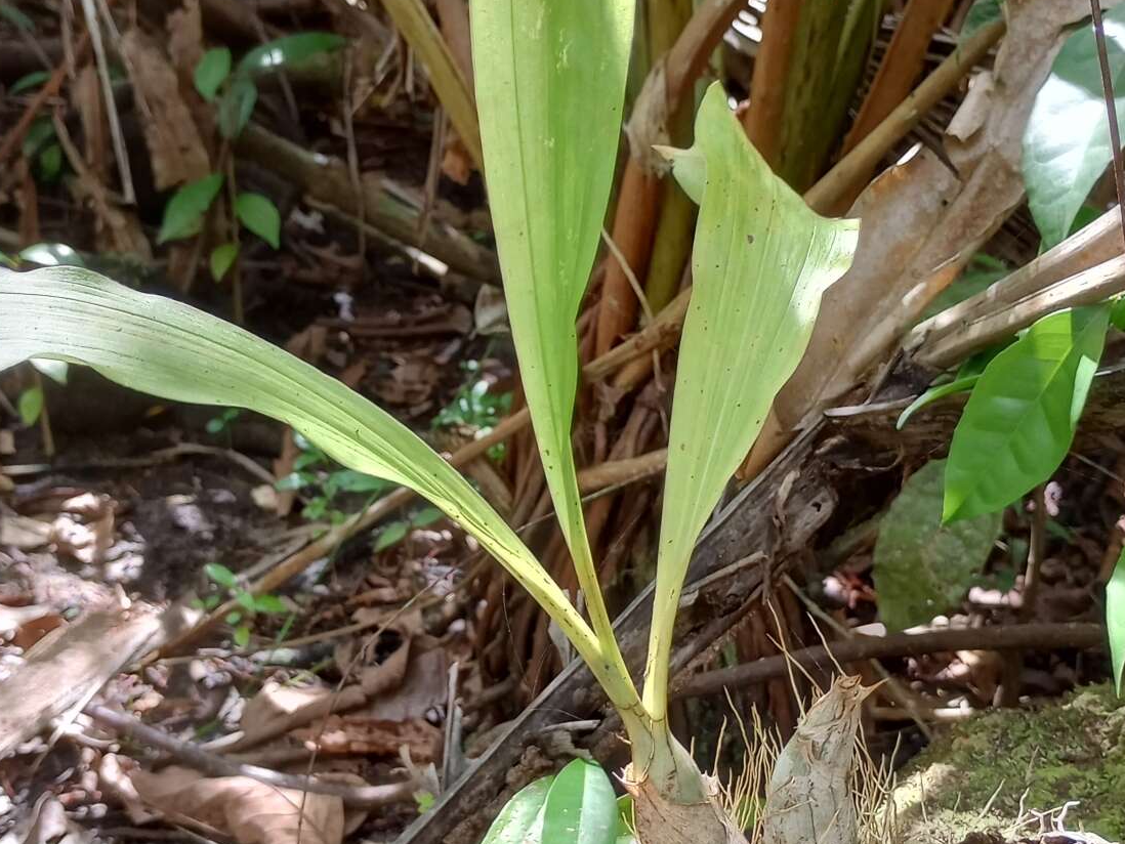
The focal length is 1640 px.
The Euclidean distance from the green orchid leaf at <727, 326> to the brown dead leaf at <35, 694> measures 0.579 m.
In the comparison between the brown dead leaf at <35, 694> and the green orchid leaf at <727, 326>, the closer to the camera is the green orchid leaf.
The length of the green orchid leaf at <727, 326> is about 0.189 m.
